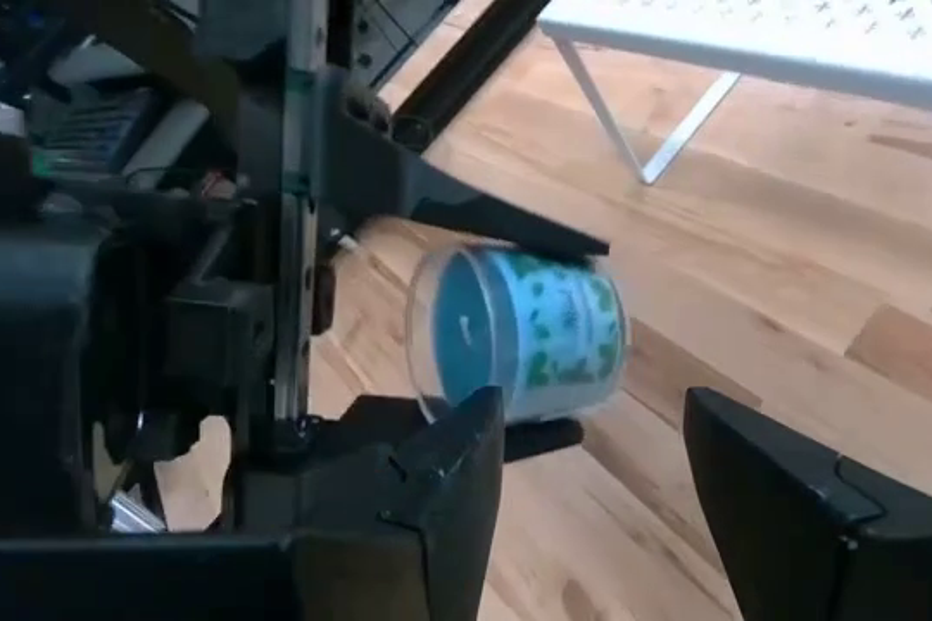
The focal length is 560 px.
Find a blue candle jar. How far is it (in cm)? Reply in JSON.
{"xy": [515, 328], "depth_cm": 13.1}
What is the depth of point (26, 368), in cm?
8.3
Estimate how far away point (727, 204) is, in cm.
38.8
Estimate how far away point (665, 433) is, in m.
0.33
